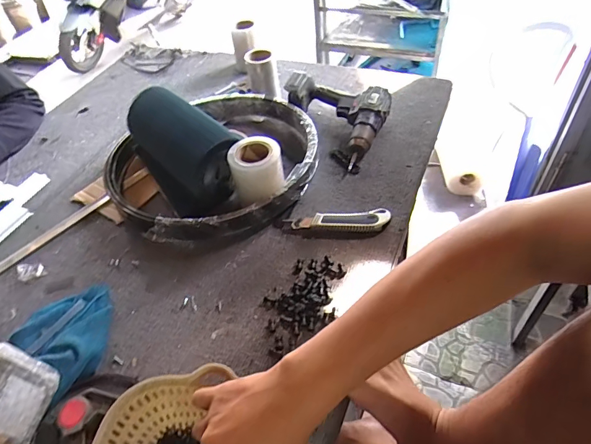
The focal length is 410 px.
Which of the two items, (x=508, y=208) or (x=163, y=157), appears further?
(x=163, y=157)

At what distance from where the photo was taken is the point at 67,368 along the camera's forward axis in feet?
1.660

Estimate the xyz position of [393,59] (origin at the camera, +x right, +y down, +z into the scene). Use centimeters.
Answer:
(61.4, -101.4, 255.4)

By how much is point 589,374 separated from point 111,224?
0.686m

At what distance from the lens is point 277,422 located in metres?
0.328

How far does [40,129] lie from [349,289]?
2.768ft

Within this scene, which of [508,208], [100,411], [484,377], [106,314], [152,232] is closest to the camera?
[508,208]

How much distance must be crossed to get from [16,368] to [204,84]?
2.607ft

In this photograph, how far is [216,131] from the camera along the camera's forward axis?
0.656 m

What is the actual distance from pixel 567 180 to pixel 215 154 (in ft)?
5.932

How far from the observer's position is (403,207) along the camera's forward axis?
670 mm

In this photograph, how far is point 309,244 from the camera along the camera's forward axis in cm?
63.9

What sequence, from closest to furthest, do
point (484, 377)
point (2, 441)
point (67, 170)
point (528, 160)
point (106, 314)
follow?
point (2, 441) < point (106, 314) < point (67, 170) < point (484, 377) < point (528, 160)

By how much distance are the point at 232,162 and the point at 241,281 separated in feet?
0.594

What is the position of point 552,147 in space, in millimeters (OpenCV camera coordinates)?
(1107, -318, 1756)

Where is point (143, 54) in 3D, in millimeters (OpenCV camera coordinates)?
(-448, -494, 1204)

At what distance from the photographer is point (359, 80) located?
39.46 inches

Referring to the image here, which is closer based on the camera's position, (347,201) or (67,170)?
(347,201)

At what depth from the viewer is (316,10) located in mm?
2352

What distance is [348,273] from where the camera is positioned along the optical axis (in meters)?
0.590

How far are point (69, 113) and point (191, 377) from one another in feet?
2.812

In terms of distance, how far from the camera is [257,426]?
1.083 feet

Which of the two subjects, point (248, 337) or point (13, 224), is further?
point (13, 224)
